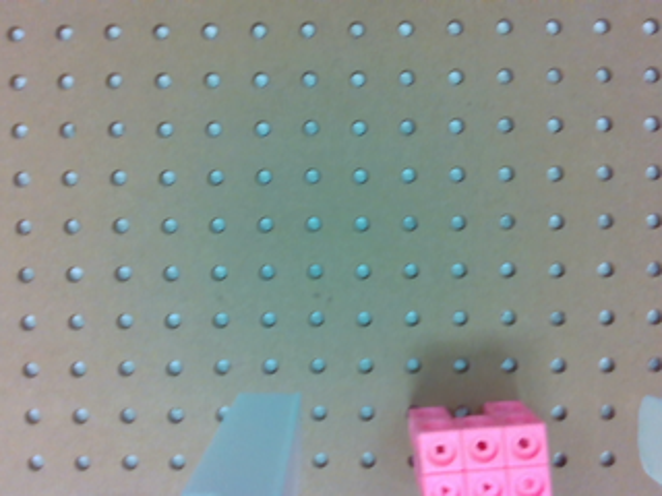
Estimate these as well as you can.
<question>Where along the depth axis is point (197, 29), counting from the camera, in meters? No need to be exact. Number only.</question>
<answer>0.32</answer>
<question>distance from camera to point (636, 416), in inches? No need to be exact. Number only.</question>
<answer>13</answer>
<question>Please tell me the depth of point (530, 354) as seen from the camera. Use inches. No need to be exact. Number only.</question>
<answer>13</answer>
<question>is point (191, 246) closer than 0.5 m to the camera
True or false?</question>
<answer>True</answer>
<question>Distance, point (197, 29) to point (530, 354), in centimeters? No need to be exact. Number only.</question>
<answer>24</answer>
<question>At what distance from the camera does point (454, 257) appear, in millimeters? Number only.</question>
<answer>328</answer>
